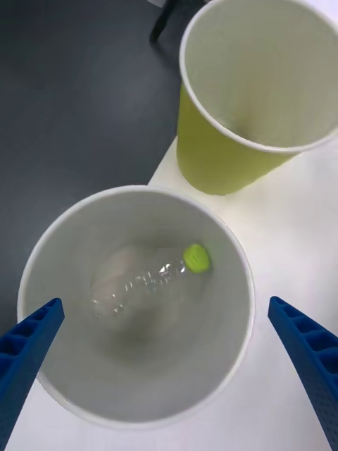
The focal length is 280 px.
**What's the minimum gripper opening that fits around the yellow-green cap?**
roughly 2.8 cm

**Depth of the bottle from the viewer?**
roughly 45.1 cm

